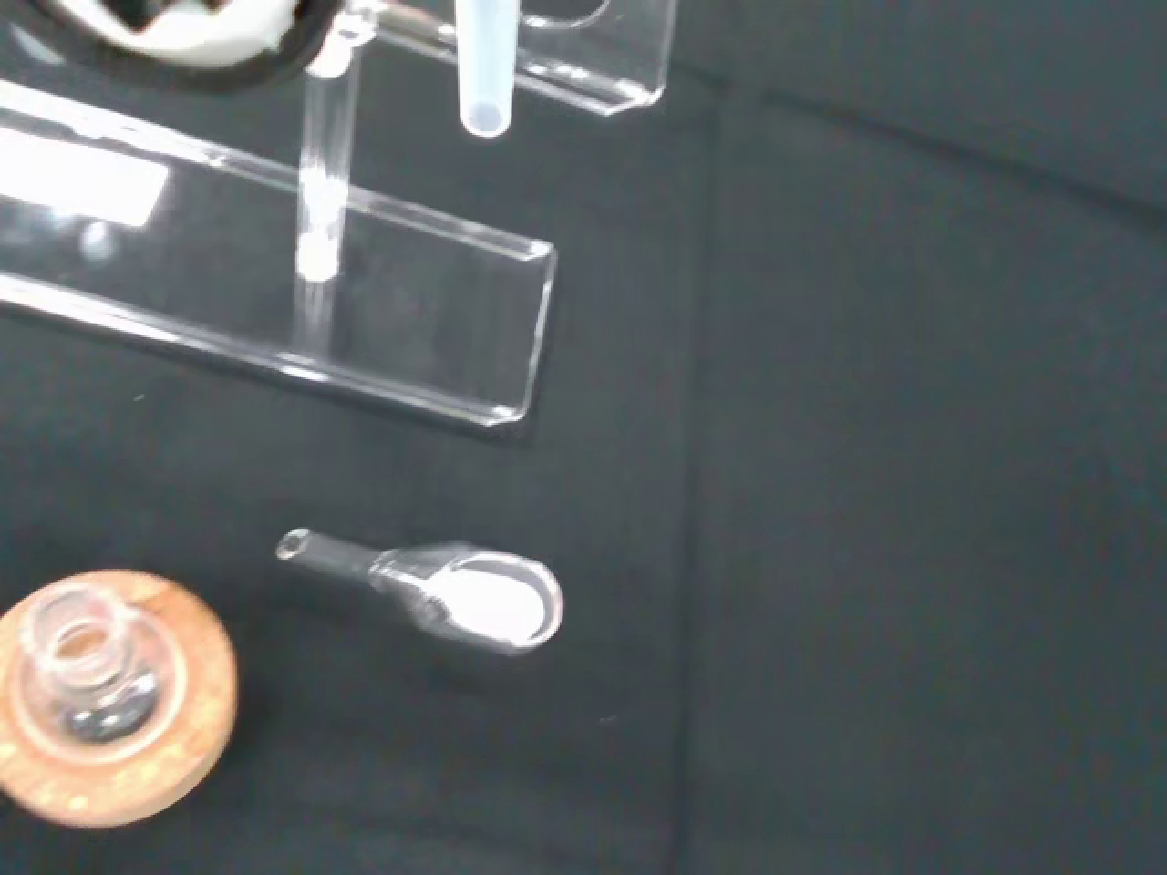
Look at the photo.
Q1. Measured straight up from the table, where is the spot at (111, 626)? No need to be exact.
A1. 7 centimetres

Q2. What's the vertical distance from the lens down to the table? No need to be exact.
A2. 41 centimetres

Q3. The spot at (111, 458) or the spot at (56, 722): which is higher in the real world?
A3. the spot at (56, 722)

